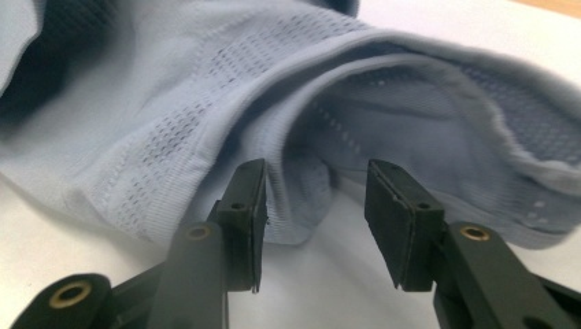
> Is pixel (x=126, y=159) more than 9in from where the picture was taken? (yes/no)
no
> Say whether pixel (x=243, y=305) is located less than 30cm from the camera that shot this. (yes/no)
yes
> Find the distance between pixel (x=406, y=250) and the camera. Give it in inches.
2.9in
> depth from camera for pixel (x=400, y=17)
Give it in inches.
10.5in
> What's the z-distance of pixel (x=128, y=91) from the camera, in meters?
0.151m
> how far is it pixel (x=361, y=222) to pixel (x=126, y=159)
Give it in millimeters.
107mm
